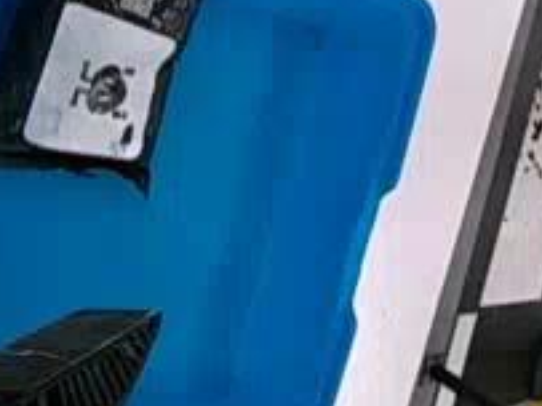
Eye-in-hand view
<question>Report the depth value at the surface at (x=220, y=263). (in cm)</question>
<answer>39.1cm</answer>
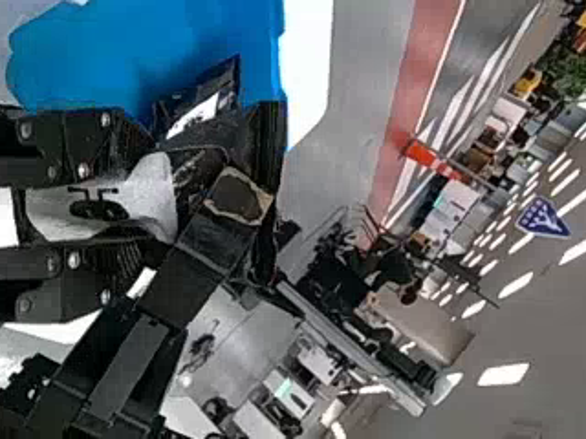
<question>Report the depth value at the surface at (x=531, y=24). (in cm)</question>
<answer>613.7cm</answer>
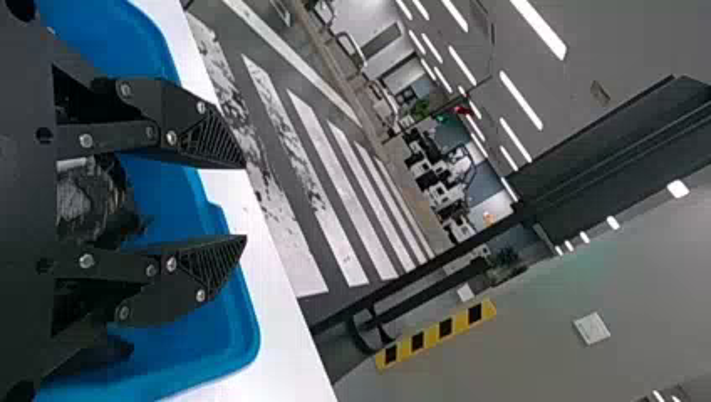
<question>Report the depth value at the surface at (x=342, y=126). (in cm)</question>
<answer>546.9cm</answer>
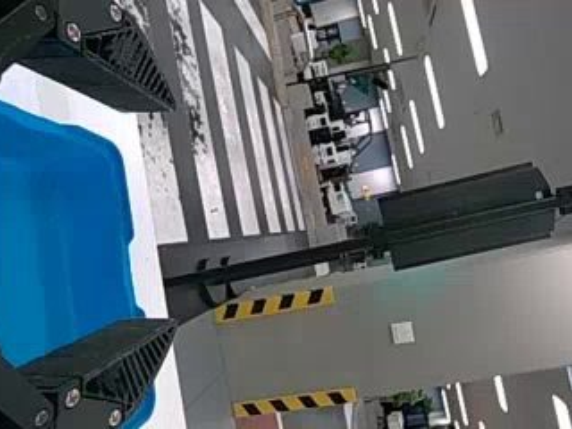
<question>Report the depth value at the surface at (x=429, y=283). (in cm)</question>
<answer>228.1cm</answer>
